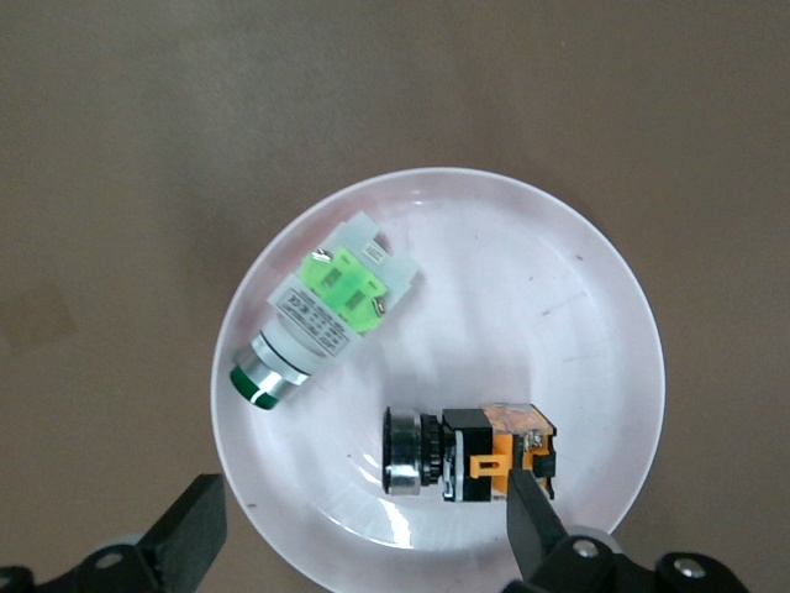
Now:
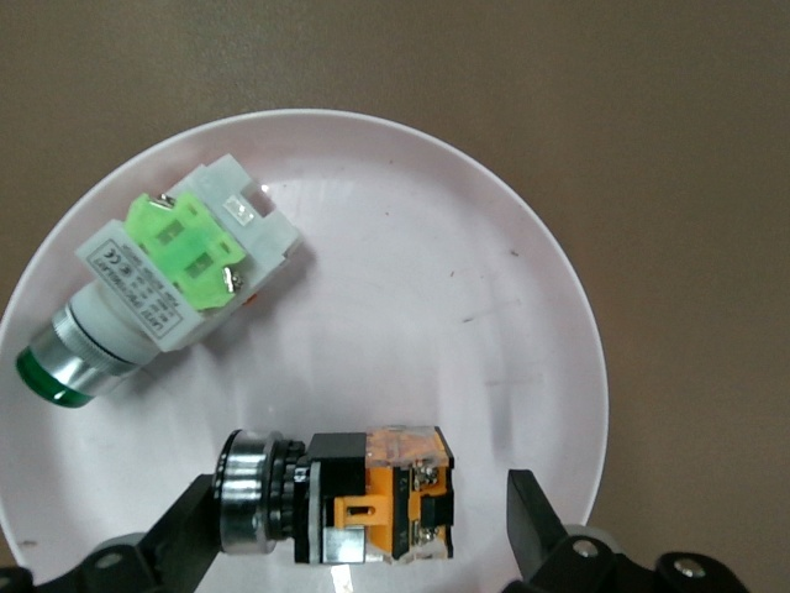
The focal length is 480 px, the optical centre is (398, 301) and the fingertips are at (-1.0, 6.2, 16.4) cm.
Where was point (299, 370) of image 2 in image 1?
[421, 363]
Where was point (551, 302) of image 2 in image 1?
[611, 293]
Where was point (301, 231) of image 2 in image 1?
[416, 261]
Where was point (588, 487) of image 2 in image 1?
[651, 437]
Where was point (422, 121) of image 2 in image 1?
[497, 160]
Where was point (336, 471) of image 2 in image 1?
[472, 437]
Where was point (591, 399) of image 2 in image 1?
[650, 366]
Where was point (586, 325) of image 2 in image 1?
[642, 310]
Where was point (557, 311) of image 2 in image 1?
[617, 300]
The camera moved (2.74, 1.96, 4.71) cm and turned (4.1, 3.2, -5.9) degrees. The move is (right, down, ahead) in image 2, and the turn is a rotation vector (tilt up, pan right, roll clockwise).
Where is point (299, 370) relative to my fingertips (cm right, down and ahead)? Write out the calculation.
Same point in image 1: (421, 363)
Lens distortion: small
Without the rotation = (421, 363) rotated by (-4.1, -3.2, 5.9) degrees = (386, 399)
Parallax in x = 386 − 299 = 87 px
Pixels from centre = 386 − 398 = -12 px
Depth = (focal length × move right − pixels from centre × move ahead) ÷ parallax = (480 × 2.74 − (-12) × 4.71) ÷ 87 = (1315.2 − (-56.52)) ÷ 87 = 1371.72 ÷ 87 = 15.8 cm
Right of the camera = (x − centre x) × depth ÷ focal length = (299 − 398) × 15.8 ÷ 480 = -3.3 cm
Down from the camera = (y − centre y) × depth ÷ focal length = (370 − 301) × 15.8 ÷ 480 = 2.3 cm
Offset = (right, down, depth) − fingertips = (-3.3, 2.3, 15.8) − (-1.0, 6.2, 16.4) = (-2.3, -3.9, -0.6) cm
If I closed now, would that point be between the fingertips? no
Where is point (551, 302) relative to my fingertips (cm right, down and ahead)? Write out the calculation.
Same point in image 1: (611, 293)
Lens distortion: small
Without the rotation = (611, 293) rotated by (-4.1, -3.2, 5.9) degrees = (578, 347)
Parallax in y = 347 − 302 = 45 px
Pixels from centre = 347 − 301 = 46 px
Depth = (focal length × move down − pixels from centre × move ahead) ÷ parallax = (480 × 1.96 − 46 × 4.71) ÷ 45 = (940.8 − 216.66) ÷ 45 = 724.14 ÷ 45 = 16.1 cm
Right of the camera = (x − centre x) × depth ÷ focal length = (551 − 398) × 16.1 ÷ 480 = 5.1 cm
Down from the camera = (y − centre y) × depth ÷ focal length = (302 − 301) × 16.1 ÷ 480 = 0.0 cm
Offset = (right, down, depth) − fingertips = (5.1, 0.0, 16.1) − (-1.0, 6.2, 16.4) = (6.1, -6.2, -0.3) cm
If I closed now, would that point be between the fingertips? no
